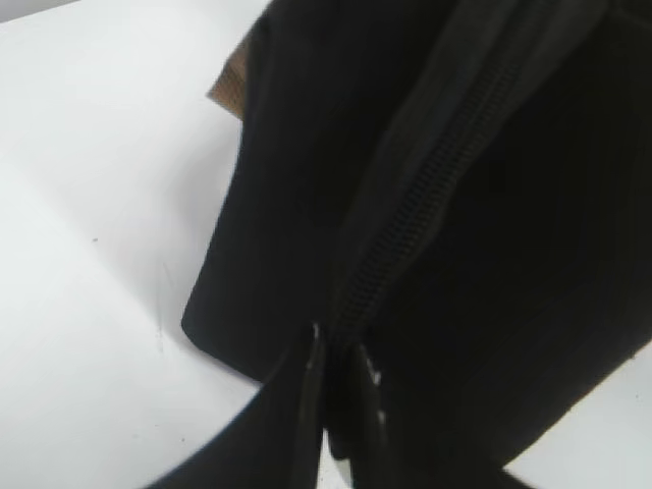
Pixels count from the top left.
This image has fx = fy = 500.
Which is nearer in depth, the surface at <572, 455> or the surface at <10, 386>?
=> the surface at <10, 386>
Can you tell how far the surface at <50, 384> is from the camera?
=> 16.1 cm
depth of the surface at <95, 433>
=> 15.7 cm
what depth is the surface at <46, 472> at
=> 14.8 cm
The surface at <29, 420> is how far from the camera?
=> 15.4 cm
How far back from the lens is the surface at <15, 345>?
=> 16.4 cm
